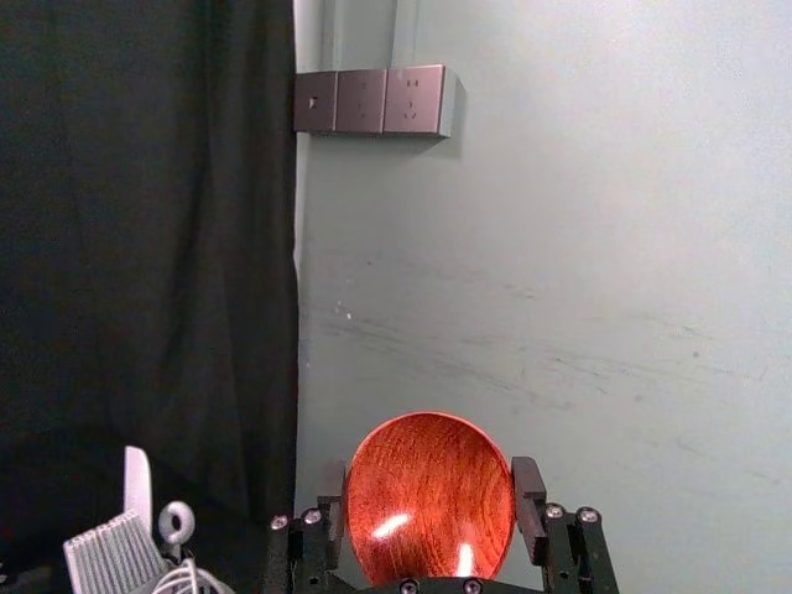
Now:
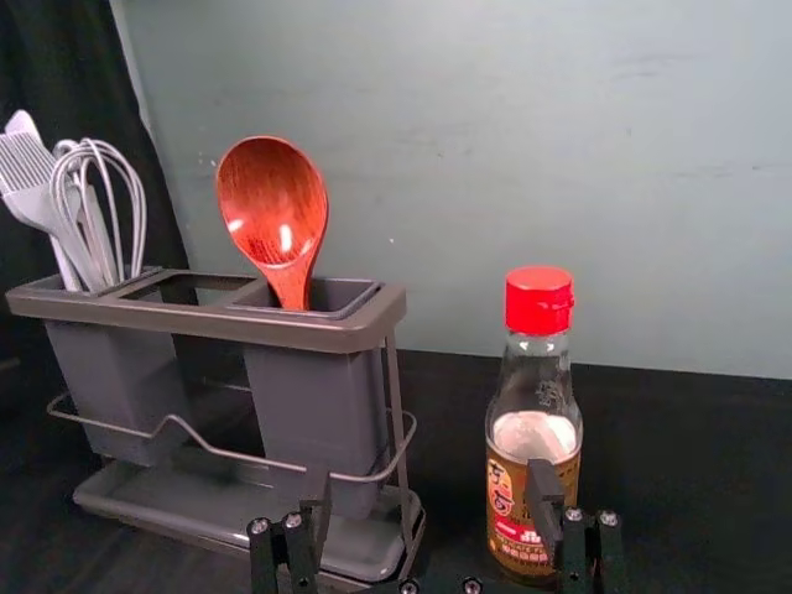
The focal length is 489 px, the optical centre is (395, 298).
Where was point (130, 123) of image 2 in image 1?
[282, 262]
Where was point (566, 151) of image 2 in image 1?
[776, 439]
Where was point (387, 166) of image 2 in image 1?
[536, 380]
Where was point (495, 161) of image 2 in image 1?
[673, 419]
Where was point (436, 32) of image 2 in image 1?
[630, 261]
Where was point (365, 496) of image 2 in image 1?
out of view
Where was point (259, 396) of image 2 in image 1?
out of view
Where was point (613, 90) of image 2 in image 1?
out of view
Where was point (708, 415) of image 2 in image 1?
out of view
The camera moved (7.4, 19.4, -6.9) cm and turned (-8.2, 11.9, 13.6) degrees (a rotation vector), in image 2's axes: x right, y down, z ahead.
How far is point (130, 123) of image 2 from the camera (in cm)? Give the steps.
Match in image 1: (282, 262)
Lens distortion: small
Without the rotation = (282, 262) rotated by (8.2, -11.9, -13.6) degrees = (151, 229)
Shift in y = 229 − 123 = 106 px
Pixels from centre = 229 − 298 = -69 px
Depth = (focal length × move down − pixels from centre × move ahead) ÷ shift = (489 × 19.4 − (-69) × (-6.9)) ÷ 106 = (9486.6 − 476.1) ÷ 106 = 9010.5 ÷ 106 = 85.0 cm
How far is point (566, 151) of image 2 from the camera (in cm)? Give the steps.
Match in image 1: (776, 439)
Lens distortion: small
Without the rotation = (776, 439) rotated by (8.2, -11.9, -13.6) degrees = (641, 285)
Shift in y = 285 − 151 = 134 px
Pixels from centre = 285 − 298 = -13 px
Depth = (focal length × move down − pixels from centre × move ahead) ÷ shift = (489 × 19.4 − (-13) × (-6.9)) ÷ 134 = (9486.6 − 89.7) ÷ 134 = 9396.9 ÷ 134 = 70.1 cm
